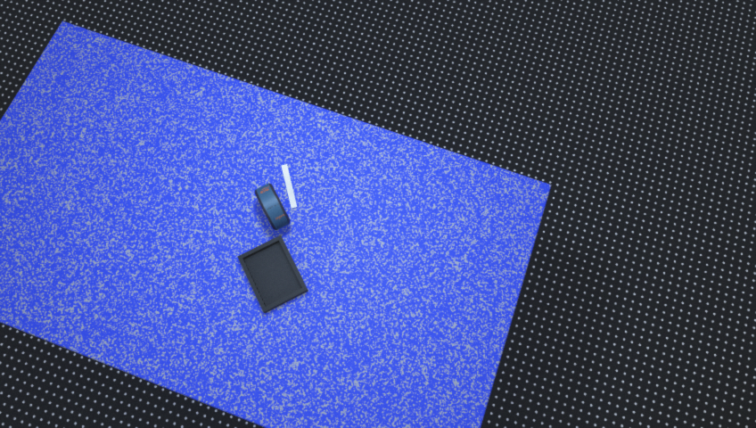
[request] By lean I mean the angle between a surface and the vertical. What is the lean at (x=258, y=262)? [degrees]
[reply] 90
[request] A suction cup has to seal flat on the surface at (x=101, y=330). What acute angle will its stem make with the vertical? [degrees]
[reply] 0
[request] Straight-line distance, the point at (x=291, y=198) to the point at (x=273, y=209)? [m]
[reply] 0.092
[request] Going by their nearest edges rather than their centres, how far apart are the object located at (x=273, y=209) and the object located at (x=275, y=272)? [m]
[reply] 0.012
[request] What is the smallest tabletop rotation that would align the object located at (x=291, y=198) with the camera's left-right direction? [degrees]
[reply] 75
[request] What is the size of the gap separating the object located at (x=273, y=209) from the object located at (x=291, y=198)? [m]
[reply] 0.012
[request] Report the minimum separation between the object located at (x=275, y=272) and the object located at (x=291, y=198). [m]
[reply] 0.059
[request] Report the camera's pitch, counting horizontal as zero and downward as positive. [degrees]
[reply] 73
